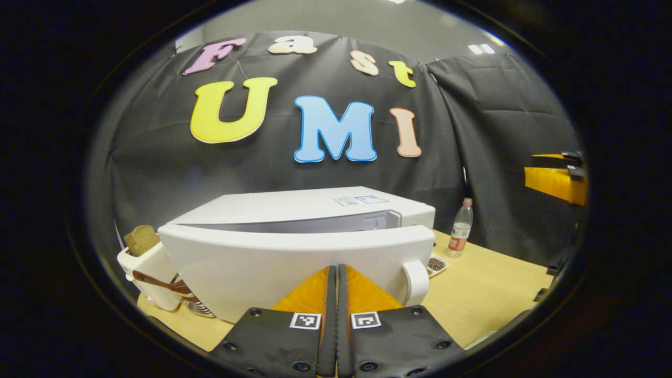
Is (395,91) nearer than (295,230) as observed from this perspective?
No

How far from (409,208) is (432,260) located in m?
0.353

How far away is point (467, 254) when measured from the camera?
43.6cm

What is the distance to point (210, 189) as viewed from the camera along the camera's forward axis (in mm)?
455

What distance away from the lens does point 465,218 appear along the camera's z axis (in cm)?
41.8

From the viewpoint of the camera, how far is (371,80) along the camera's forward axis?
684 millimetres

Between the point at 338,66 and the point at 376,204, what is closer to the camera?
the point at 376,204

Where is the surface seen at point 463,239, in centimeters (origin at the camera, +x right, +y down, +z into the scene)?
(42.5, 17.6, 42.2)

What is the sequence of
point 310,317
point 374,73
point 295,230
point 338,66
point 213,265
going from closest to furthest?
point 310,317 < point 213,265 < point 295,230 < point 338,66 < point 374,73

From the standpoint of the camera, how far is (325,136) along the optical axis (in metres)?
0.607

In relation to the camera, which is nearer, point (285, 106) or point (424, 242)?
point (424, 242)

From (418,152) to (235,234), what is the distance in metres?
0.908

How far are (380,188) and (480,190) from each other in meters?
0.588

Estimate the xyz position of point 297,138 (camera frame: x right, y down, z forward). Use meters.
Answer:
(-0.139, -0.225, 0.572)

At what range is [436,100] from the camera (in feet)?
2.734

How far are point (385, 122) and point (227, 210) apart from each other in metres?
0.763

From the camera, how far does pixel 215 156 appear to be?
452 mm

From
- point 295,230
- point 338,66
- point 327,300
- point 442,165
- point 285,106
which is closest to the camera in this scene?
point 327,300

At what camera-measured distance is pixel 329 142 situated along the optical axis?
0.617 m

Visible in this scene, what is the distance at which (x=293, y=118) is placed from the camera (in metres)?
0.553

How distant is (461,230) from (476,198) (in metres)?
0.458

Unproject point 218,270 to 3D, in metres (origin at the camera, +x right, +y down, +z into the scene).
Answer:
(-0.122, 0.091, 0.124)

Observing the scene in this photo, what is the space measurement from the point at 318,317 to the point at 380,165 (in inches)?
28.45
